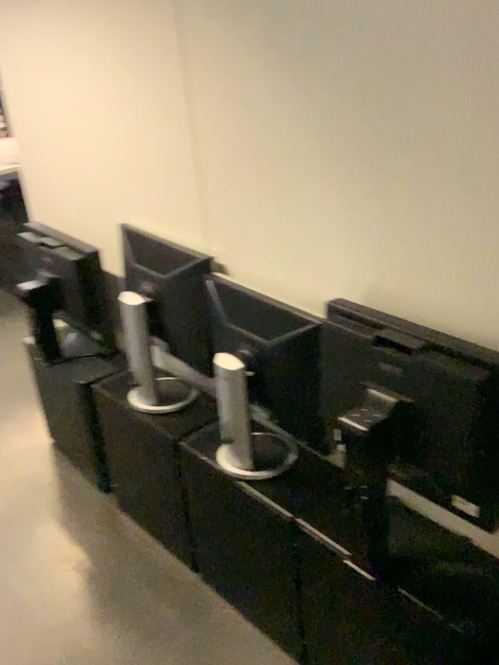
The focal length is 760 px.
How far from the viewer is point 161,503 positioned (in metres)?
2.25

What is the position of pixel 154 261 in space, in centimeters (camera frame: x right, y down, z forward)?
(-26, -20, 210)

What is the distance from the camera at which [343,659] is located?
173 centimetres

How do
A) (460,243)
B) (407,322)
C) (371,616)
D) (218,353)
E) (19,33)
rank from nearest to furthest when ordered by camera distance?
1. (460,243)
2. (407,322)
3. (371,616)
4. (218,353)
5. (19,33)

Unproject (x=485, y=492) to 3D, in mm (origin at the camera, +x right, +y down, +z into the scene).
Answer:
(428, 291, 1360)

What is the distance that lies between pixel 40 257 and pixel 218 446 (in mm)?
1354

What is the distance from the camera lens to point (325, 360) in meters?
1.57

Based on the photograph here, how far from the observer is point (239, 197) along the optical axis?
70.8 inches

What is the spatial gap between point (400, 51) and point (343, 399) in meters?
0.66

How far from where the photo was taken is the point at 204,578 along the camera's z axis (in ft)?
7.17

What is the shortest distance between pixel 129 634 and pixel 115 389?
709 mm

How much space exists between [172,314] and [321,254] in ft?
1.82

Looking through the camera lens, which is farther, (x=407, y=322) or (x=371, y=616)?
(x=371, y=616)

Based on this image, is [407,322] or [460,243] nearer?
[460,243]

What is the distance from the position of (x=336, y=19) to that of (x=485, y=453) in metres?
0.83

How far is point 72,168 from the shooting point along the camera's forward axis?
245 centimetres

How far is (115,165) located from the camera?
222cm

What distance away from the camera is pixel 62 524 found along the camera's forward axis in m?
2.48

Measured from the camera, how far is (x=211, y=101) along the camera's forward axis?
1.76 meters

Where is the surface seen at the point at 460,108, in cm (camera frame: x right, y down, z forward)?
(35, -37, 123)

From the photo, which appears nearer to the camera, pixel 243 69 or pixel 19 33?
pixel 243 69

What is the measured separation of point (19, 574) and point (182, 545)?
0.50m

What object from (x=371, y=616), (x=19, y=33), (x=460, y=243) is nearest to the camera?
(x=460, y=243)
